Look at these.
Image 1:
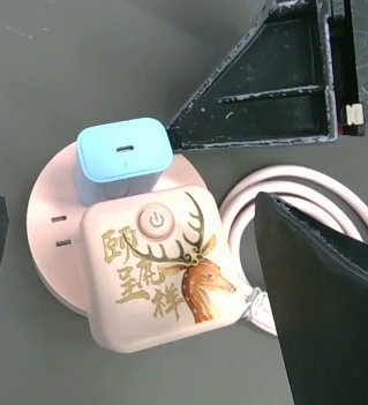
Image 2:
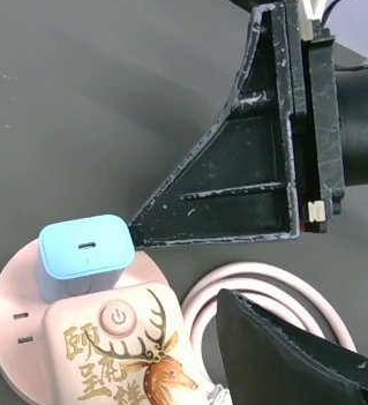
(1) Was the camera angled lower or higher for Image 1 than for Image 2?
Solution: Lower
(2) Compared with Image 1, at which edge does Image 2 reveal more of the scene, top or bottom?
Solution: Top
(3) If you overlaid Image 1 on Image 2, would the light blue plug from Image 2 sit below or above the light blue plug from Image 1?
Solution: Below
